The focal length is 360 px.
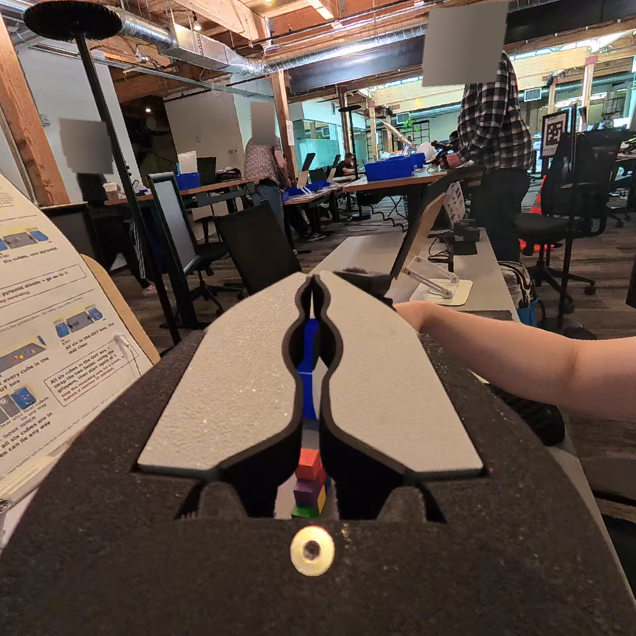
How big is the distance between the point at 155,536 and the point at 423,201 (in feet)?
3.00

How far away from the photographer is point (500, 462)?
67 millimetres

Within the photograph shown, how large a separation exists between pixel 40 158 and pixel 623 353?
3368 mm

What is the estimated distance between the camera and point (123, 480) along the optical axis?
0.06 metres

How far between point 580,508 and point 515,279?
6.261 ft

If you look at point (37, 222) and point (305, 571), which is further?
point (37, 222)

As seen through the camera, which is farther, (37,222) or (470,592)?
(37,222)

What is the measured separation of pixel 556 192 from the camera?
7.801 feet

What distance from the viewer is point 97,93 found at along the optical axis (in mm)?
1735

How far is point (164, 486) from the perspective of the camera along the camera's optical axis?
0.06 m

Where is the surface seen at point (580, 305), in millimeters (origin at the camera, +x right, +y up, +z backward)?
(1757, 102, -2421)

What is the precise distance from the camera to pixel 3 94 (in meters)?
2.32

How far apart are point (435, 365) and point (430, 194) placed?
92.0cm

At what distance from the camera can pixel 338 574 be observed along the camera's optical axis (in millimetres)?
49

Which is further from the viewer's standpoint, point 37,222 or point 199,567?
point 37,222

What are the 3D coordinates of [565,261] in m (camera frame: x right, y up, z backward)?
(1.334, 0.318, -1.936)

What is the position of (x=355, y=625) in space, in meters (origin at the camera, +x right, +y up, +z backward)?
(0.004, -0.036, -0.045)

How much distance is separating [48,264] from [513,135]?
2150 millimetres

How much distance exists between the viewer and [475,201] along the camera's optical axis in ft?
6.79

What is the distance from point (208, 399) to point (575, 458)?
0.58 metres

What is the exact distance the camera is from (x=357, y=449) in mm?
69
